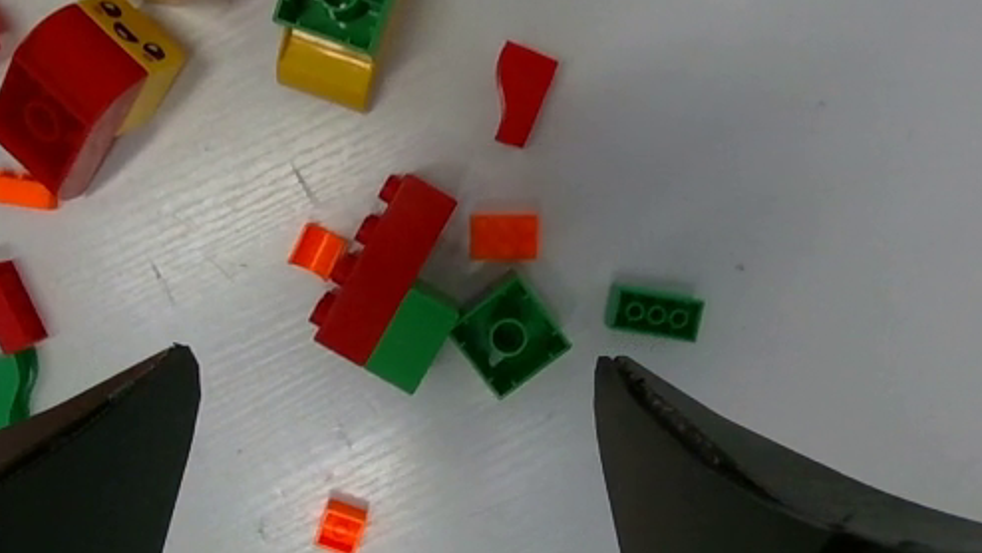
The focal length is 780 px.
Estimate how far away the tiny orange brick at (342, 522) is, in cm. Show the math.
Actual size ≈ 2.0 cm
Edge pixels: (333, 552), (350, 501)
Apparent size = √((350 - 333)² + (552 - 501)²) = 54 px
Distance from the camera = focal length × actual size / apparent size = 780 × 2.0 / 54 = 28.9 cm
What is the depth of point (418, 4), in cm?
27.2
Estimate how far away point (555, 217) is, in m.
0.282
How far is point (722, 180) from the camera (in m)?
0.280
